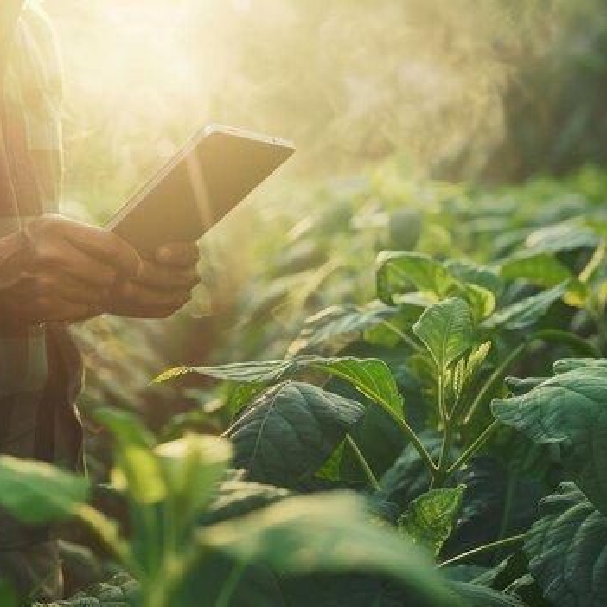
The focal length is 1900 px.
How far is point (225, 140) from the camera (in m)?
1.66
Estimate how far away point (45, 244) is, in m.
1.63
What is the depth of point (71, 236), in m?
1.65
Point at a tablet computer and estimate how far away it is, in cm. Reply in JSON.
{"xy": [198, 187], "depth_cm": 172.8}
